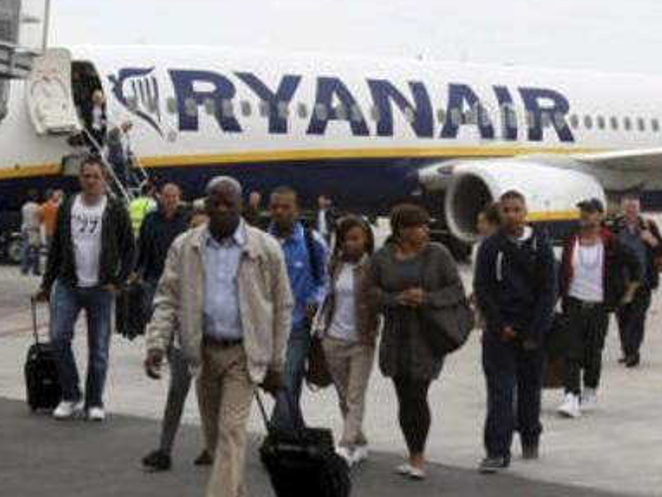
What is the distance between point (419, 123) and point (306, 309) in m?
17.1

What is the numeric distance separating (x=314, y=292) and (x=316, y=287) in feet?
0.18

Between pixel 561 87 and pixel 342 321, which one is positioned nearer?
pixel 342 321

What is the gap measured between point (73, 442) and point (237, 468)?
295 cm

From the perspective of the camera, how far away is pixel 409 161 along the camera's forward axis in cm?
2585

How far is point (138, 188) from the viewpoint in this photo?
21.3m

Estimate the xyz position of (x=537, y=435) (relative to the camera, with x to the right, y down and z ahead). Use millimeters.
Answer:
(1176, 1069, 9035)

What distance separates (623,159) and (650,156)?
560 mm

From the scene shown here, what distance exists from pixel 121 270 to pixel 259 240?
145 inches

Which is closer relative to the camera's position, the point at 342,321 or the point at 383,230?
the point at 342,321

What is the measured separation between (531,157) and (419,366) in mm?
19394

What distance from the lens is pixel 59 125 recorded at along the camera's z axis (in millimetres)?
20651

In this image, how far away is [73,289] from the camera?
1044 cm

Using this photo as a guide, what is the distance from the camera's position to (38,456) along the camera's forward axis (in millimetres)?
8845

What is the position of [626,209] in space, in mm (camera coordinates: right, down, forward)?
(2581, -337, 13714)

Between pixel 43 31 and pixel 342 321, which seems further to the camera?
pixel 43 31

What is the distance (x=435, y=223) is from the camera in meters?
28.4

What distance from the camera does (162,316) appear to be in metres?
7.13

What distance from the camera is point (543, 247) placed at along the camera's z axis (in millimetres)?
8833

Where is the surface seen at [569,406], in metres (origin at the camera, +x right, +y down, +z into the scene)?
(1.62, 1.07, 10.73)

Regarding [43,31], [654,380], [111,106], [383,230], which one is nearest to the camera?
[654,380]

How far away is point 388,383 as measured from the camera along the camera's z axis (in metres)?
12.3

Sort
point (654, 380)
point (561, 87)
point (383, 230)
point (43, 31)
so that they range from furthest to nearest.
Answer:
1. point (383, 230)
2. point (561, 87)
3. point (43, 31)
4. point (654, 380)
